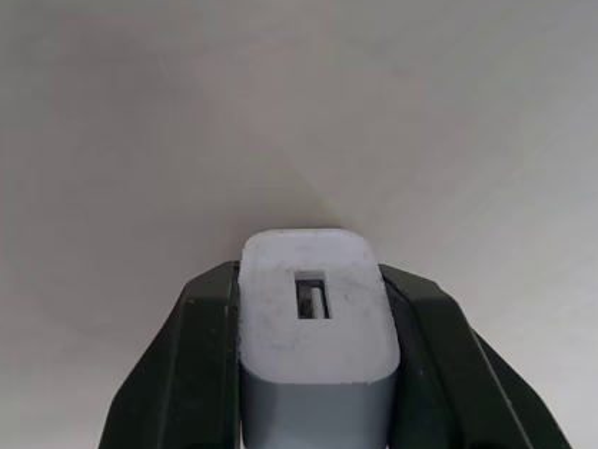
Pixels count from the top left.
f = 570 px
Taking depth into account, what's the distance between the surface at [314, 299] and the surface at [192, 53], in millimeters? A rough figure will do. Leave out the unit.

41

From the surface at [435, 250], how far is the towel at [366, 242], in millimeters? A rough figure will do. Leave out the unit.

No towel in view

How distant is the surface at [222, 67] from the surface at [262, 105], in millimeters? A rough figure will do. Leave out the unit.

8

